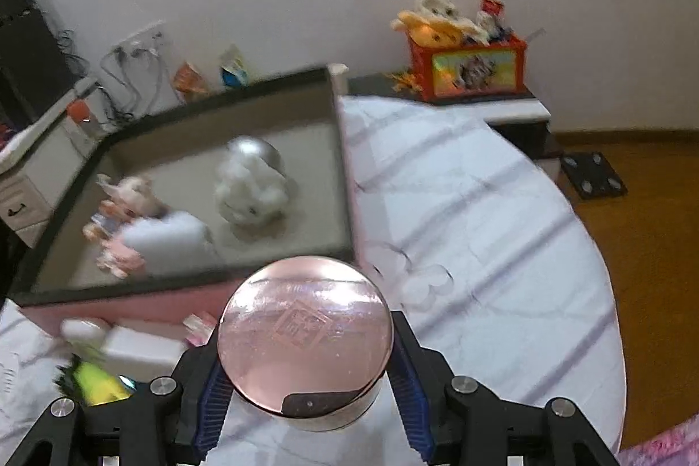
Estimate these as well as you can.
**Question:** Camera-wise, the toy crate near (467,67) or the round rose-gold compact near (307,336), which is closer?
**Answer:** round rose-gold compact

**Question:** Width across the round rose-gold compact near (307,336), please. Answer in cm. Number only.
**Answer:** 4.5

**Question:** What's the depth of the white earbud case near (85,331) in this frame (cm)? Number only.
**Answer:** 19.6

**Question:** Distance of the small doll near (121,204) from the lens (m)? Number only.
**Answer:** 0.272

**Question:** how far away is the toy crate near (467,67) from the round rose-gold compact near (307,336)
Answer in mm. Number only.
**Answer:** 976

